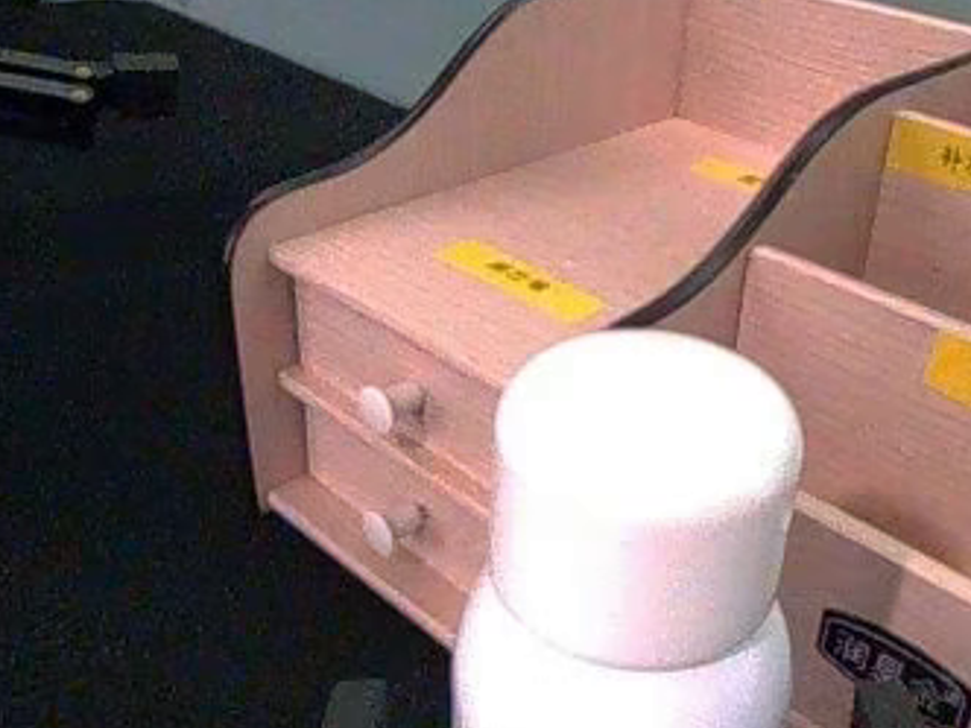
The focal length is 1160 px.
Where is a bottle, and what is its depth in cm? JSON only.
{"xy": [621, 644], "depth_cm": 12.8}
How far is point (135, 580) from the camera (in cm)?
31.2
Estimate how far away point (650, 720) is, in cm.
13.1
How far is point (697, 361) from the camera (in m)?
0.138
